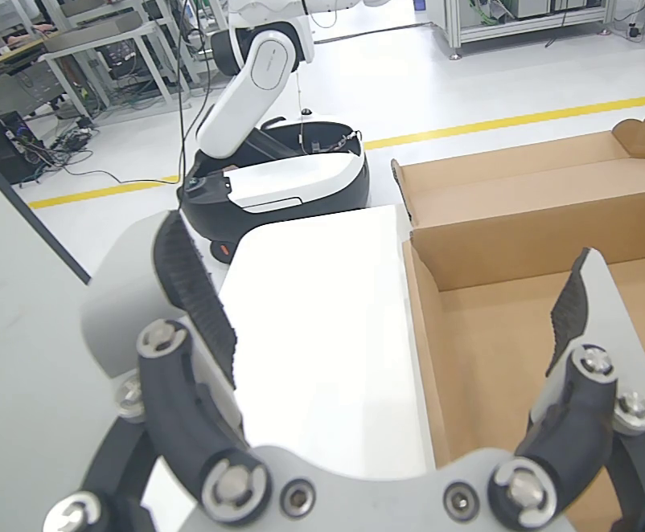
What distance separates pixel (x=18, y=398) from the camera?
A) 86.4 cm
B) 22.8 cm
C) 44.4 cm
D) 11.7 cm
C) 44.4 cm
What's the front-to-back distance from pixel (x=29, y=345) to pixel (x=303, y=35), relative to the camera?
A) 16.2 cm
B) 26.3 cm
C) 42.7 cm
D) 69.3 cm
D) 69.3 cm
the depth at pixel (x=53, y=130)?
A) 347.9 cm
B) 179.6 cm
C) 92.8 cm
D) 673.6 cm
A) 347.9 cm
Compared with pixel (x=511, y=64), is pixel (x=229, y=119) farther from the camera?
A) No
B) Yes
A) No
what's the real distance pixel (x=229, y=119) to pixel (x=472, y=180)
A) 49.1 cm
B) 103.8 cm
C) 219.7 cm
B) 103.8 cm
For this image, determine the depth of pixel (x=472, y=180).
A) 49.0 cm
B) 22.7 cm
A) 49.0 cm
